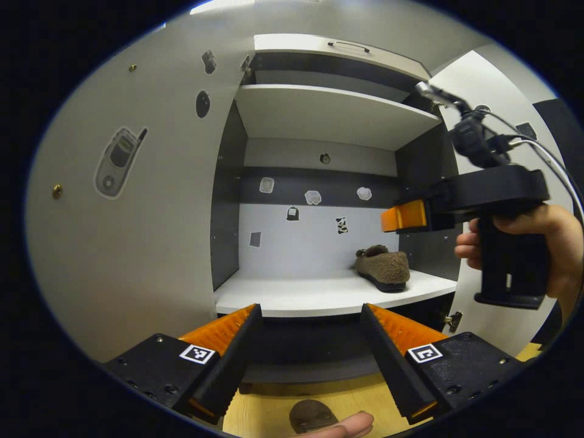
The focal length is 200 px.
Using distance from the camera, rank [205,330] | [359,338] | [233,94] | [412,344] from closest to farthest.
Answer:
[412,344], [205,330], [233,94], [359,338]

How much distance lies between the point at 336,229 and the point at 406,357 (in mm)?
491

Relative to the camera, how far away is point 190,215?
0.656 feet

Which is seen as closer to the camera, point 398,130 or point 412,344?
point 412,344

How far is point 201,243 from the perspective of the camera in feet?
0.763

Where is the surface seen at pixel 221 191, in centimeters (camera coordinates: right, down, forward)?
(-13.9, -6.2, 36.3)

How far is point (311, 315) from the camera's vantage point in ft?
0.873

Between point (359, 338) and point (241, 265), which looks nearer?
point (359, 338)

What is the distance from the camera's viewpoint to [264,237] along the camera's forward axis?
532mm

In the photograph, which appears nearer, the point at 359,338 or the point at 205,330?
the point at 205,330

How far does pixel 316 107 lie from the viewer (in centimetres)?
37.7

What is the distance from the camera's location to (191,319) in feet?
0.579

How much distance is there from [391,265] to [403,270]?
0.083ft

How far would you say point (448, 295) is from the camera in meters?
0.294

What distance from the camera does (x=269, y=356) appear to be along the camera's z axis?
1.118 ft

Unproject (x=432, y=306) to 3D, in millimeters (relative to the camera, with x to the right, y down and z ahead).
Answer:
(338, 244, 336)

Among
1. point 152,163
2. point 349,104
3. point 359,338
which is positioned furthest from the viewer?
point 359,338

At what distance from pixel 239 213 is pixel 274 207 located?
101 millimetres

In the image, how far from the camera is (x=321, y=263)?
53.8cm

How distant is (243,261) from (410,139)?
638mm

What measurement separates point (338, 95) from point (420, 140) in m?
0.288

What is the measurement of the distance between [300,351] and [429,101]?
80.3 centimetres

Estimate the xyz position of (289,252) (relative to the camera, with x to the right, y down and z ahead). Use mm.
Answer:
(-7, 107, 535)
